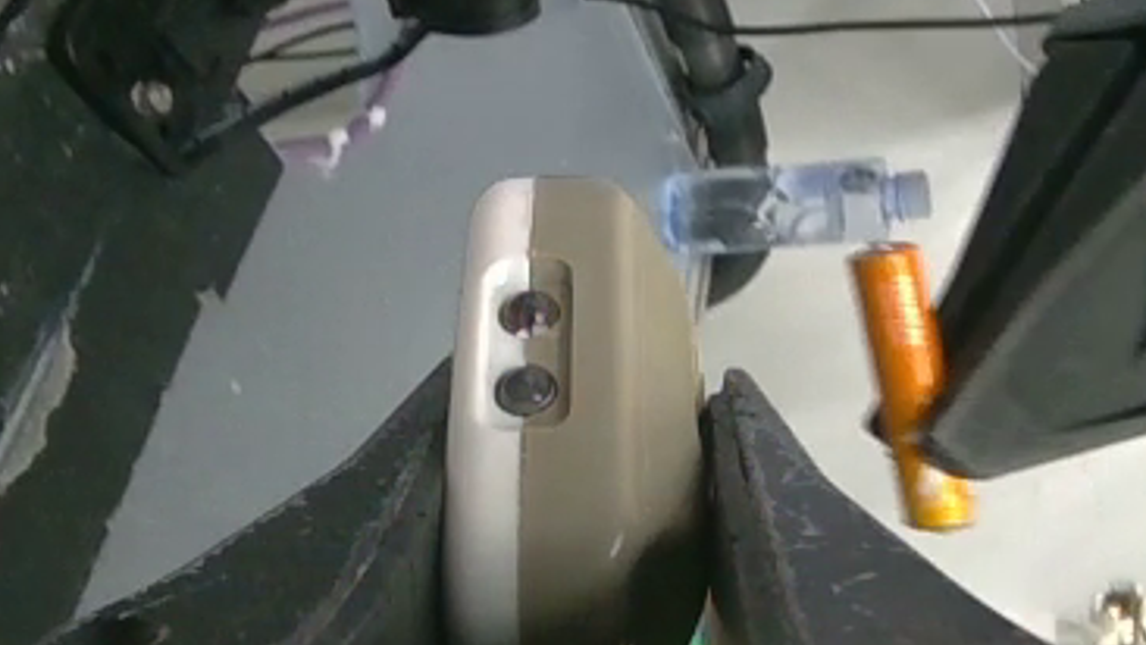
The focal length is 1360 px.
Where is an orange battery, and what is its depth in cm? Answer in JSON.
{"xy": [893, 264], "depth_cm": 19.6}
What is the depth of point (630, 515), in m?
0.105
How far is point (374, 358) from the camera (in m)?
0.579
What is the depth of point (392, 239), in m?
0.600
